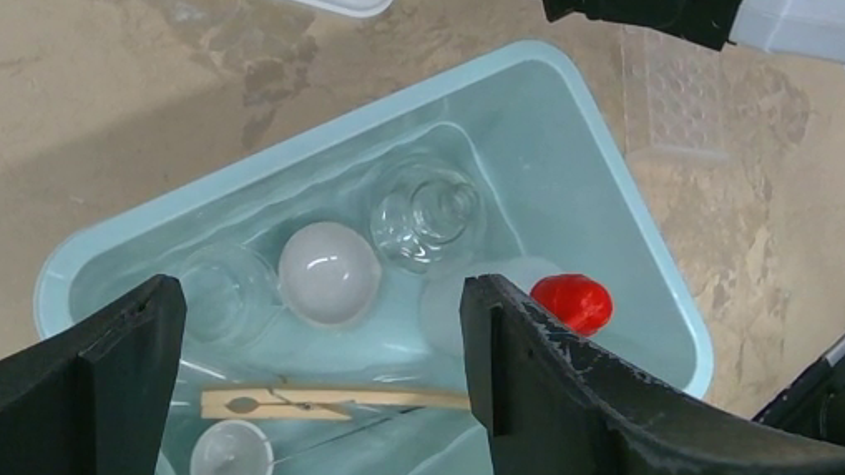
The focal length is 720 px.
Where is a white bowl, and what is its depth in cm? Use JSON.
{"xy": [331, 271], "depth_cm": 44.1}
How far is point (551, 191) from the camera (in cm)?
42.9
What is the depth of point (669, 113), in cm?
57.3
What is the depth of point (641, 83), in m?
0.578
